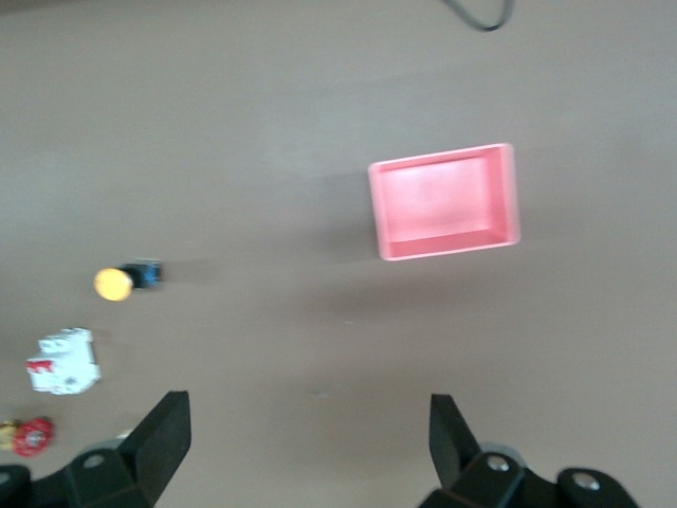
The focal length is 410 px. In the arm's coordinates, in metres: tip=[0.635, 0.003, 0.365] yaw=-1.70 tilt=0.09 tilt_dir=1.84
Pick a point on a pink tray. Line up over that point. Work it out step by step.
Pink tray: at (450, 201)
Spot straight below the gripper: (353, 258)
Gap right in the image ~ 0.120 m
Gap up in the image ~ 0.072 m
Image right, in the arm's axes = (cos(yaw), sin(yaw)) = (cos(-1.70), sin(-1.70)) = (-0.129, -0.992)
Image up, in the arm's axes = (-sin(yaw), cos(yaw)) = (0.992, -0.129)
Move = gap right * image right + gap up * image up = 0.120 * (-0.129, -0.992) + 0.072 * (0.992, -0.129) = (0.056, -0.128) m
Goal = tip + move = (0.635, 0.003) + (0.056, -0.128) = (0.691, -0.125) m
Length of the move = sqrt(0.056**2 + (-0.128)**2) = 0.140 m
Lined up before moving (within 0.02 m)? 0.140 >= 0.02, so no
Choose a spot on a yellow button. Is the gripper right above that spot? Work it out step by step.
Yellow button: at (113, 285)
Spot straight below the gripper: (353, 258)
Gap right in the image ~ -0.273 m
Gap up in the image ~ -0.017 m
Image right, in the arm's axes = (cos(yaw), sin(yaw)) = (cos(-1.70), sin(-1.70)) = (-0.129, -0.992)
Image up, in the arm's axes = (-sin(yaw), cos(yaw)) = (0.992, -0.129)
Move = gap right * image right + gap up * image up = -0.273 * (-0.129, -0.992) + (-0.017) * (0.992, -0.129) = (0.018, 0.273) m
Goal = tip + move = (0.635, 0.003) + (0.018, 0.273) = (0.653, 0.276) m
Length of the move = sqrt(0.018**2 + 0.273**2) = 0.274 m
Lined up (within 0.02 m)? 0.274 >= 0.02, so no
